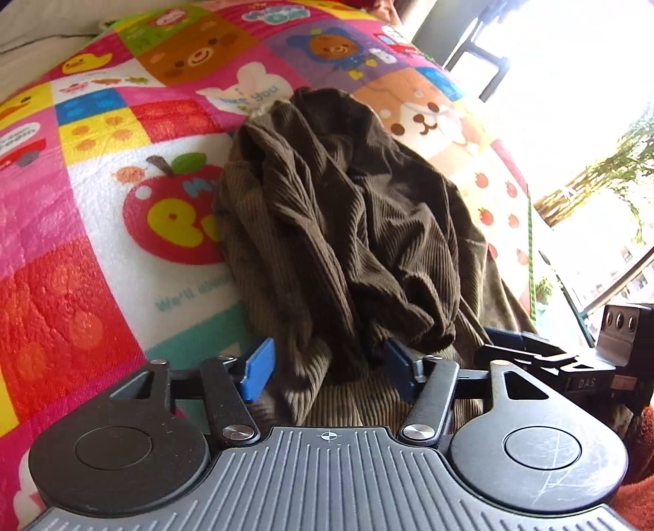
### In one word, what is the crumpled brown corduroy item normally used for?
Clothing

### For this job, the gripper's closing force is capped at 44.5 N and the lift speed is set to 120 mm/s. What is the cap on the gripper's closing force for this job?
The closing force is capped at 44.5 N.

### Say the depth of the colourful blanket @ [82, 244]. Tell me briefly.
About 16.2 cm from the camera.

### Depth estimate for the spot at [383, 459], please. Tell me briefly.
About 5.3 cm from the camera.

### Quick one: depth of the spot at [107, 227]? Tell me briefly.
Maybe 17.9 cm.

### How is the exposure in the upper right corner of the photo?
Very bright and overexposed

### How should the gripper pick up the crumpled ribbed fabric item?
Pinch a raised fold gently and lift slowly so it doesn't snag or drag the cover beneath.

